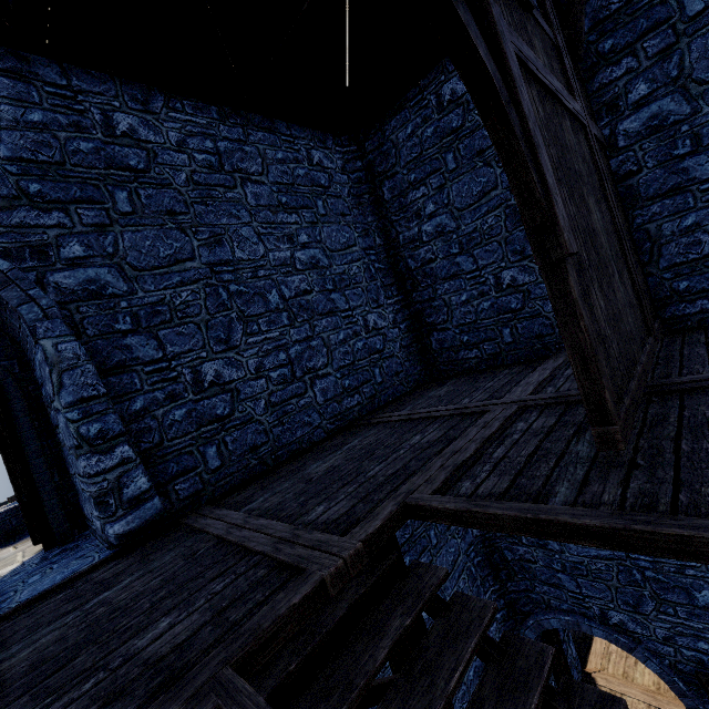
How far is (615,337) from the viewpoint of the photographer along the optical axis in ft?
9.70

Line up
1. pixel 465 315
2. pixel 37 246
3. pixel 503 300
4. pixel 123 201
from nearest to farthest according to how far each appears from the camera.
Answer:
pixel 37 246
pixel 123 201
pixel 503 300
pixel 465 315

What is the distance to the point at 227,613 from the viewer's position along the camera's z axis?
218 cm

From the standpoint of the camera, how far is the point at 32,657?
2406 mm

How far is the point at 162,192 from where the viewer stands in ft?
16.4

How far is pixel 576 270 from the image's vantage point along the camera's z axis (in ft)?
8.36

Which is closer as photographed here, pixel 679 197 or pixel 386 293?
pixel 679 197

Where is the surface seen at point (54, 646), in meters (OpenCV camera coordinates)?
(-2.07, 2.02, 2.45)

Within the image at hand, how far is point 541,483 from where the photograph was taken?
2.46 metres

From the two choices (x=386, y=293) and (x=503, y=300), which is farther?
(x=386, y=293)

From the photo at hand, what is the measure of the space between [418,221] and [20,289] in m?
6.73

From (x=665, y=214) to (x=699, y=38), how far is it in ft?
6.88

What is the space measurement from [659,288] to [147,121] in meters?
7.91

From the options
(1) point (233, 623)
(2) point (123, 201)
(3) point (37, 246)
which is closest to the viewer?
(1) point (233, 623)

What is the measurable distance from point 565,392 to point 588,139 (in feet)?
9.99

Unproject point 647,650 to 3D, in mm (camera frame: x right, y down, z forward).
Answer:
(5524, 5587, 6684)

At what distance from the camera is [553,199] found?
84.8 inches

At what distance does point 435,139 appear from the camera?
7070 millimetres

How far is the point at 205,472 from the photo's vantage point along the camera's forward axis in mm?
4598

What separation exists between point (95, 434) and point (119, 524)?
967mm

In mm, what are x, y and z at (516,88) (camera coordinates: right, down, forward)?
(978, -1606, 2137)

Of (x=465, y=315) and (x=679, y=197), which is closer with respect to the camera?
(x=679, y=197)

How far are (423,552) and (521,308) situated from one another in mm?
5102
